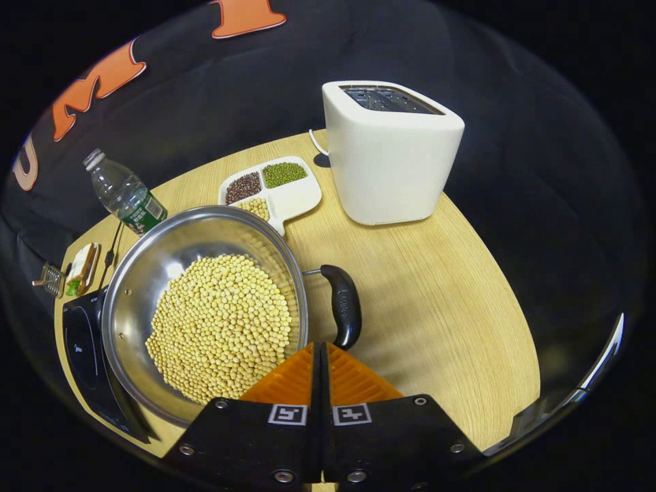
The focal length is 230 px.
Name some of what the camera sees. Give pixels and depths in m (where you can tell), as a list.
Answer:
- sandwich [81, 268]
- wooden table [446, 308]: 0.204 m
- water bottle [121, 195]

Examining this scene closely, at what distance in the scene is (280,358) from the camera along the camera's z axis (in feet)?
0.581

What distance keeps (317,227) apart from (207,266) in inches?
5.67

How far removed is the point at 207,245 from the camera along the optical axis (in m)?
0.240

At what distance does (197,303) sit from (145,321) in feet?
0.299

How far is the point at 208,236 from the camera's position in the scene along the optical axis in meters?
0.233

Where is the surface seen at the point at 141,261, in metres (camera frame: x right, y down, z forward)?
(-0.230, 0.015, 0.208)

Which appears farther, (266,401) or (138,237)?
(138,237)

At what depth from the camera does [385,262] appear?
0.240m

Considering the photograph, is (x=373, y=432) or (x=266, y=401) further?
(x=266, y=401)

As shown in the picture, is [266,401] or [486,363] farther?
[486,363]

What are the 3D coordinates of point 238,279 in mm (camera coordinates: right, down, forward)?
(-96, 39, 228)

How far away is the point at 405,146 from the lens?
0.523ft

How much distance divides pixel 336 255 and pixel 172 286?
0.684 ft

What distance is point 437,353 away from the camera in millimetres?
179

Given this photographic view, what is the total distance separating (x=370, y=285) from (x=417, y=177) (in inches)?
5.14

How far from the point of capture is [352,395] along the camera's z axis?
76 mm

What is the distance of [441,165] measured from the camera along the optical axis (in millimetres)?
179
